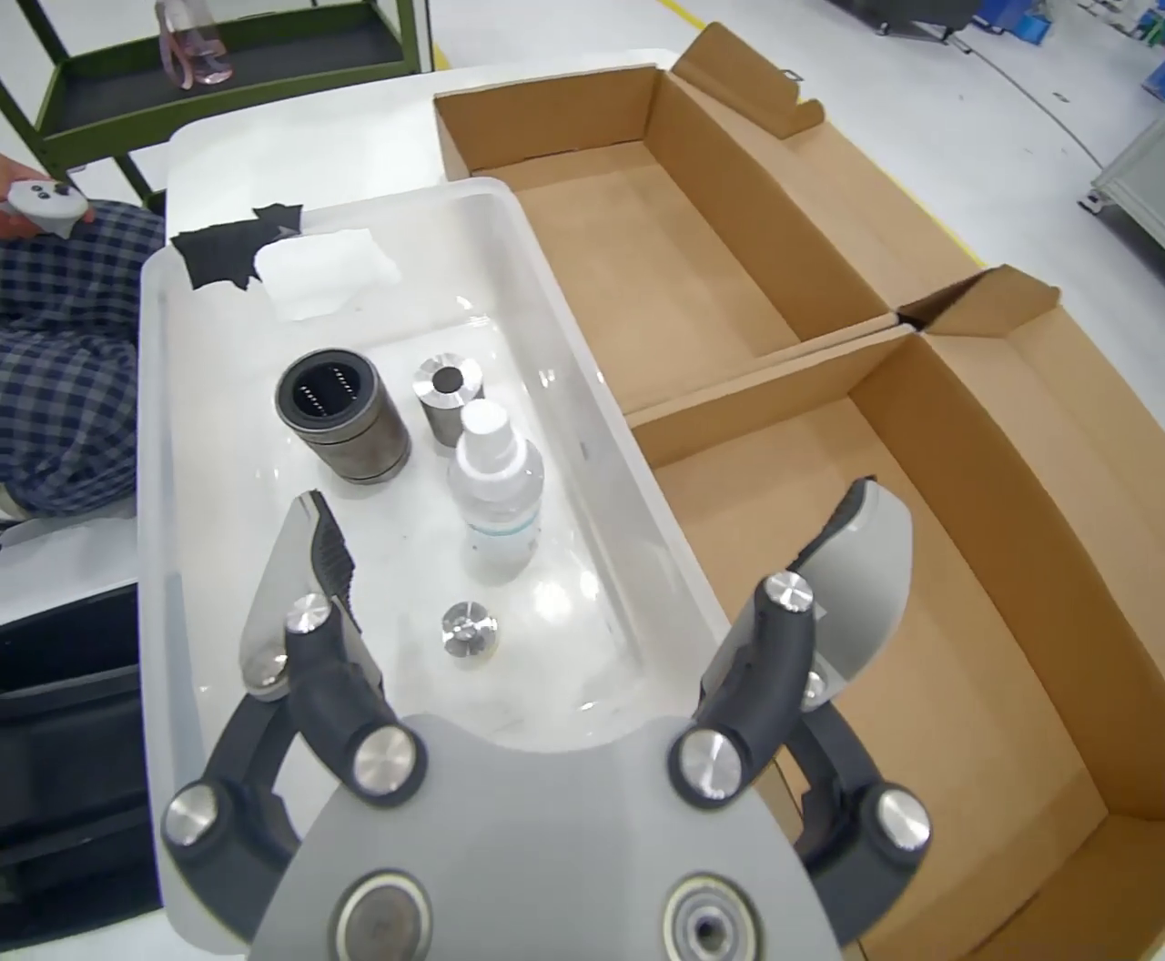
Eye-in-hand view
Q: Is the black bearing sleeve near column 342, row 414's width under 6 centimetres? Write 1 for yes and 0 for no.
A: 1
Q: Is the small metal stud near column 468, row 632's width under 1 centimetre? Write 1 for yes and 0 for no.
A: 0
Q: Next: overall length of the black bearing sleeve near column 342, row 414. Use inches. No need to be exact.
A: 3 inches
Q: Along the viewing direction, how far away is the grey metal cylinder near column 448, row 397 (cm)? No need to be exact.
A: 24 centimetres
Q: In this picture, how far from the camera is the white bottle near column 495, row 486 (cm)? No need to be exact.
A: 17 centimetres
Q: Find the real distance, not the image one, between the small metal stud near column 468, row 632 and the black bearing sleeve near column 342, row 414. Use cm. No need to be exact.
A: 12 centimetres
